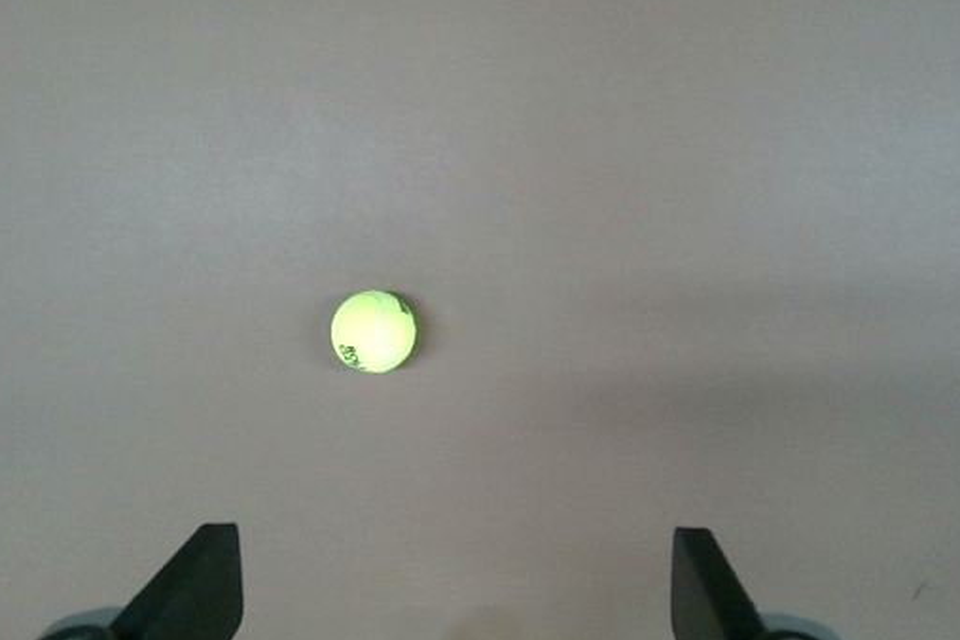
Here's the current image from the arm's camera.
* **the tennis ball @ x=372, y=322 width across:** 6.7cm
* **the tennis ball @ x=372, y=322 distance from lens:** 58.3cm
